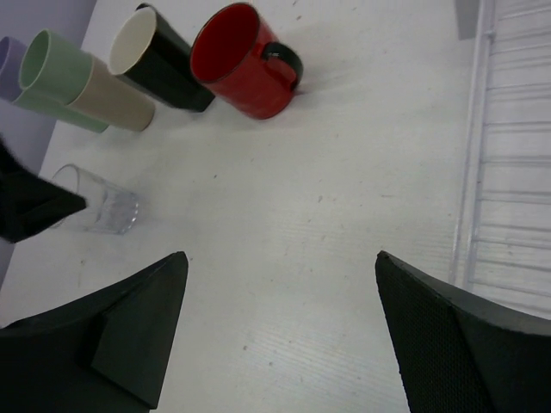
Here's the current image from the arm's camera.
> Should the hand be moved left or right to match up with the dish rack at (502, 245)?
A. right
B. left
A. right
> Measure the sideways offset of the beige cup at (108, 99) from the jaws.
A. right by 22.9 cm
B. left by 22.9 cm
B. left by 22.9 cm
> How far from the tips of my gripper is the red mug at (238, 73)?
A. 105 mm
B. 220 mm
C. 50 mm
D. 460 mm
B. 220 mm
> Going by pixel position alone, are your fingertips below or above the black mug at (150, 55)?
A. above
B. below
B. below
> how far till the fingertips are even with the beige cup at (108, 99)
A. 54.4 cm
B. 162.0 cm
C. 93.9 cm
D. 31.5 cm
D. 31.5 cm
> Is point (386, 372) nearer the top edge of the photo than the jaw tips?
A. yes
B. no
B. no
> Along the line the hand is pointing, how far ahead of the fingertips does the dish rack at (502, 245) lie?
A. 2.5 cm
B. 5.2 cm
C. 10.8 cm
B. 5.2 cm
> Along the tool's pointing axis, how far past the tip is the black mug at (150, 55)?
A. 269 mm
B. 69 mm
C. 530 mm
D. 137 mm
A. 269 mm
